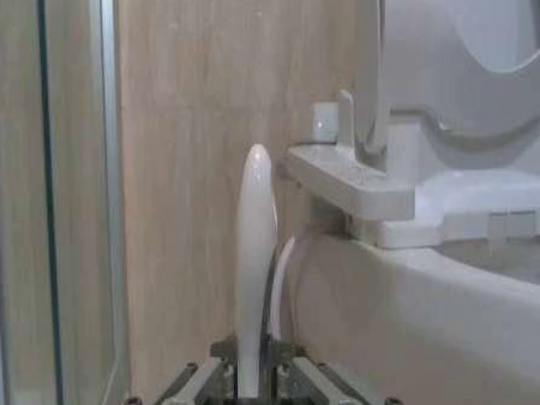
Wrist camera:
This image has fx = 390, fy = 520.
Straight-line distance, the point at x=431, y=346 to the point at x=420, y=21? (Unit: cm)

33.9

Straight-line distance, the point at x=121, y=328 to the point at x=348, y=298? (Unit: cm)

51.6

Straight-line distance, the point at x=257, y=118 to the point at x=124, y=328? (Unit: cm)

46.5

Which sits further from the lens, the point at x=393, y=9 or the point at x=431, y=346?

point at x=393, y=9

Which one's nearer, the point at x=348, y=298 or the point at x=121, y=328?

point at x=348, y=298

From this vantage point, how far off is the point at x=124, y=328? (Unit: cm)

83.6

